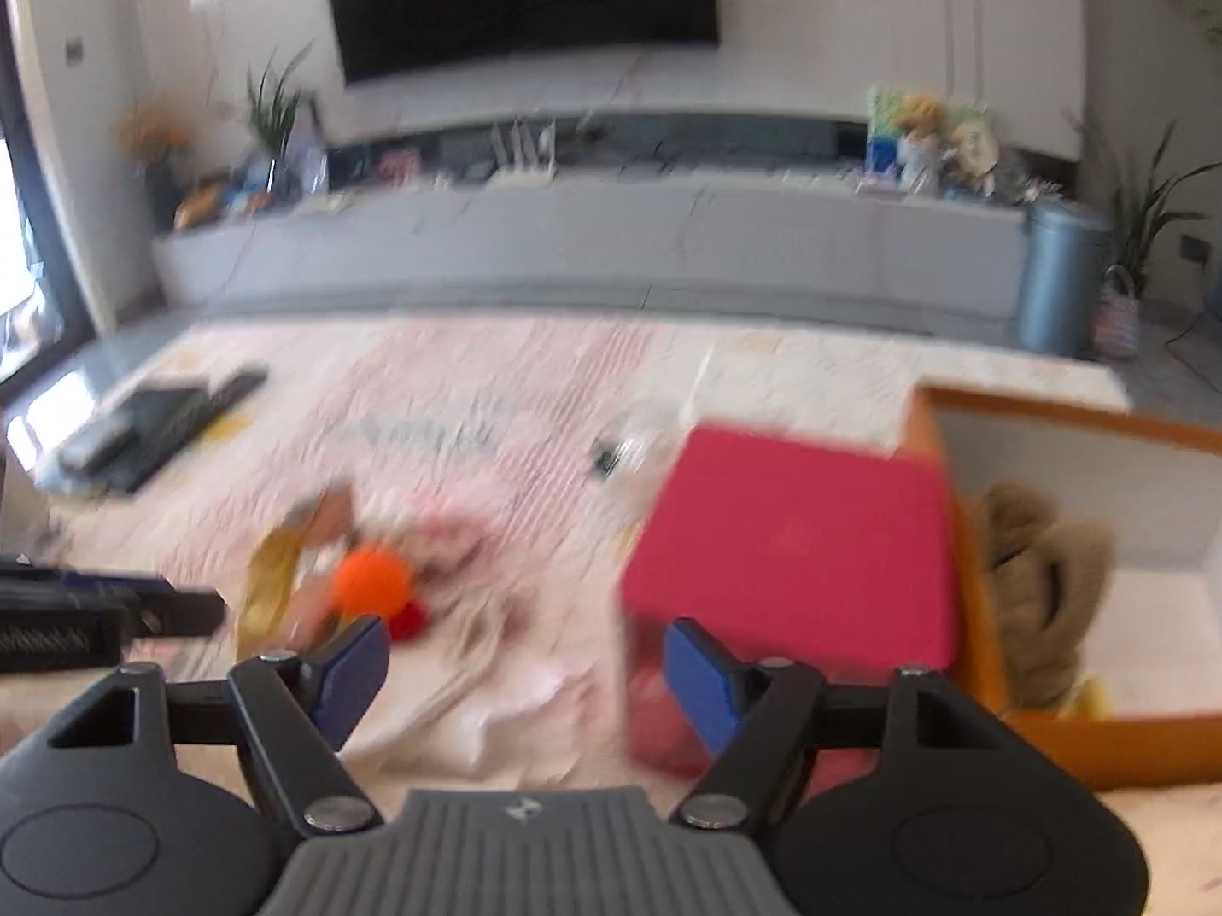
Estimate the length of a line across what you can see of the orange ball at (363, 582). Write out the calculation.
True size ≈ 4.1 cm
Edge pixels: (331, 584), (412, 580)
Size in pixels = √((412 − 331)² + (584 − 580)²) = 81 px
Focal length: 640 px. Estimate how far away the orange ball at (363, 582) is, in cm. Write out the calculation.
Depth = focal length × true size / size in pixels = 640 × 4.1 / 81 = 32.4 cm
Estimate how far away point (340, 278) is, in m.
2.004
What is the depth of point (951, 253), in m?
1.356
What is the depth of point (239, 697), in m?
0.080
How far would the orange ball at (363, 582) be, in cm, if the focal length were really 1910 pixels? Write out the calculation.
Depth = focal length × true size / size in pixels = 1910 × 4.1 / 81 = 96.7 cm
